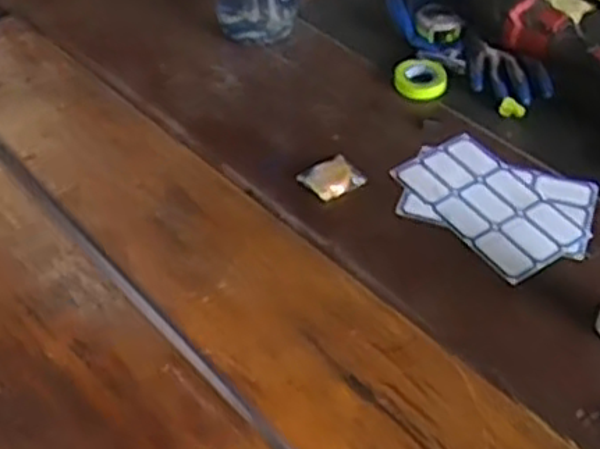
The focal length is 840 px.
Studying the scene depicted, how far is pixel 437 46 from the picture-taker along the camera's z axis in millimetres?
1171

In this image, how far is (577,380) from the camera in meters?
0.805

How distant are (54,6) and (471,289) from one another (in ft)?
2.620

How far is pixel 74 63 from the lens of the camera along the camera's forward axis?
1186 millimetres

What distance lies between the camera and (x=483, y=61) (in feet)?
3.730

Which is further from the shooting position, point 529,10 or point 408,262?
point 529,10

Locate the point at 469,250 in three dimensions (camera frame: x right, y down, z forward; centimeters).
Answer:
(18.6, 2.9, 92.3)

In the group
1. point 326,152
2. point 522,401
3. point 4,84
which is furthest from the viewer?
point 4,84

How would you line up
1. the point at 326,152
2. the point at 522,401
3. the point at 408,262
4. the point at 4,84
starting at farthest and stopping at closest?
the point at 4,84 > the point at 326,152 > the point at 408,262 > the point at 522,401

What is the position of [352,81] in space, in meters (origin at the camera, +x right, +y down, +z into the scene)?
(0.071, -0.191, 1.139)

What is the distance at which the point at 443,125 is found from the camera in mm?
1074

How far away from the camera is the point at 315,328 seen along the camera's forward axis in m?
0.853

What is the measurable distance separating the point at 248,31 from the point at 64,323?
53.1cm

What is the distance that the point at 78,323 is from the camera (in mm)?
869

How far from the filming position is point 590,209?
94.3 centimetres

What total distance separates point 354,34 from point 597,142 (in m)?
0.379

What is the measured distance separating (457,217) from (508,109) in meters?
0.208

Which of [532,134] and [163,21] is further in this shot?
[163,21]

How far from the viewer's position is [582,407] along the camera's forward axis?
30.72 inches

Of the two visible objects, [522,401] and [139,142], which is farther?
[139,142]

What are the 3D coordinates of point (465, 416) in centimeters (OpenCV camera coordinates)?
(15.4, 17.8, 77.5)

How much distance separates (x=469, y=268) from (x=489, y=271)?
0.021 meters

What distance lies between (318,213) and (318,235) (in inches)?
1.47
